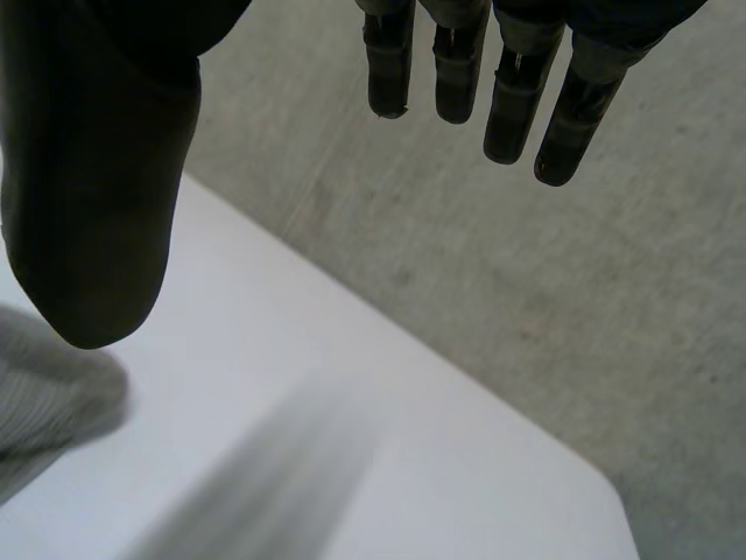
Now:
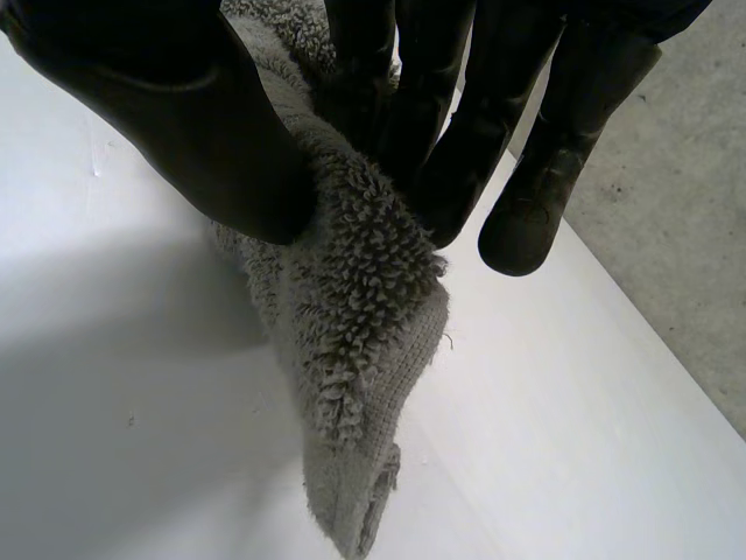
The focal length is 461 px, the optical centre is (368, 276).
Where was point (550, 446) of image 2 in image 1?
out of view
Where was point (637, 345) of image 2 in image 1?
[450, 414]
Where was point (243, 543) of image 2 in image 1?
out of view
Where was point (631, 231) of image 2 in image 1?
[427, 304]
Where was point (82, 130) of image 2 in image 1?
out of view
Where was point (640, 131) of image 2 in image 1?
[405, 225]
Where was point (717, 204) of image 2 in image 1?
[477, 270]
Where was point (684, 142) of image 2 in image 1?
[438, 228]
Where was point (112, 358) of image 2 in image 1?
out of view
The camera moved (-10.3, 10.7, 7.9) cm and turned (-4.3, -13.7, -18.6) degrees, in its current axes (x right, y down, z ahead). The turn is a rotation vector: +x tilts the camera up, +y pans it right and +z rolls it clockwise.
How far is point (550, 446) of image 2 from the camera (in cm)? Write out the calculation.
Same point in image 1: out of view, so can't triangulate
Depth by eye ≈ 25.1 cm
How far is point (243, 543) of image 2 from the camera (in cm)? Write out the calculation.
Same point in image 1: out of view, so can't triangulate
Depth by eye ≈ 11.8 cm
